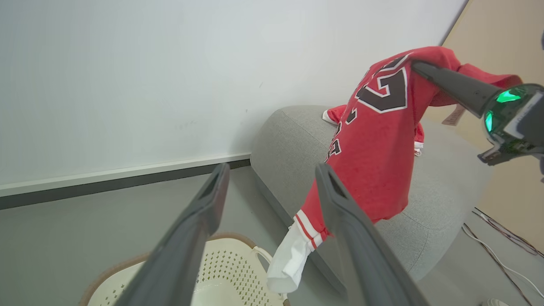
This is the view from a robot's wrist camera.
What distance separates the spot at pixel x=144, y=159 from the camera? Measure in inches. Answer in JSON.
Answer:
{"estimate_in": 24.0}
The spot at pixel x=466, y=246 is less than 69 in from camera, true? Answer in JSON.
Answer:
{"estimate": true}
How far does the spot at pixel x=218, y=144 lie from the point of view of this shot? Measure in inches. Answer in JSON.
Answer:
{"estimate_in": 29.2}
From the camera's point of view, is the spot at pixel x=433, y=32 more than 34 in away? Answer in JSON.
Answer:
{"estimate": true}
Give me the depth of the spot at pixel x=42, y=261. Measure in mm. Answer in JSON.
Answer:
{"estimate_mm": 394}
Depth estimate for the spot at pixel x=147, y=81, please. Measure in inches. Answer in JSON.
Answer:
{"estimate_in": 20.1}
